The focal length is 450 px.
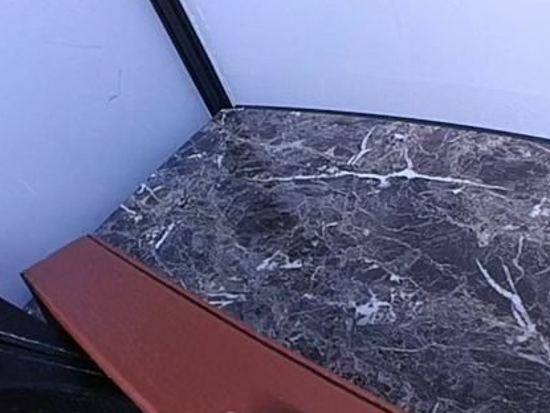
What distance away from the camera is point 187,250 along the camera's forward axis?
474mm

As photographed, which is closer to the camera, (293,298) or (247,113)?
(293,298)

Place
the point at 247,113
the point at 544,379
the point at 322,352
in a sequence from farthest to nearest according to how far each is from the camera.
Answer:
the point at 247,113 → the point at 322,352 → the point at 544,379

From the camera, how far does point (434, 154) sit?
44.9 centimetres

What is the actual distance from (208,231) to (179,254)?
4.0cm

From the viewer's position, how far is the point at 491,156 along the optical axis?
1.373ft

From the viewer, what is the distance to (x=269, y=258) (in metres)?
0.422

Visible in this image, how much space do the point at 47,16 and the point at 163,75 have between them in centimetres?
21.0

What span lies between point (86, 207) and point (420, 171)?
454 millimetres

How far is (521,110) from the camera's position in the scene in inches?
16.96

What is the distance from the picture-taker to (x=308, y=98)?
631 millimetres

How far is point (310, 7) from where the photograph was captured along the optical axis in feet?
1.689

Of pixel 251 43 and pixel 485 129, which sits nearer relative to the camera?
pixel 485 129

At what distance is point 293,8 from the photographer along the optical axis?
1.742 ft

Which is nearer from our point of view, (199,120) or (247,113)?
(247,113)

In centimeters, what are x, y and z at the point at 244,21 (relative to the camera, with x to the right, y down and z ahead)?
(-4.0, -25.6, 59.7)

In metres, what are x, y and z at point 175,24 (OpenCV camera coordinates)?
(-0.149, -0.283, 0.656)

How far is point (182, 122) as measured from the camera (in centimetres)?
72.2

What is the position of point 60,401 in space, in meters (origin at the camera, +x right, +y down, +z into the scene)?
(-0.049, 0.044, 0.090)

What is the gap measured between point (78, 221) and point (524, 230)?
557 millimetres

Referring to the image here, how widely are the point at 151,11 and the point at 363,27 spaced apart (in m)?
0.338

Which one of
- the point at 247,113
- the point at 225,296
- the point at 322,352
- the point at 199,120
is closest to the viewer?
the point at 322,352

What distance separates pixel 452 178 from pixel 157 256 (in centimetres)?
32.0
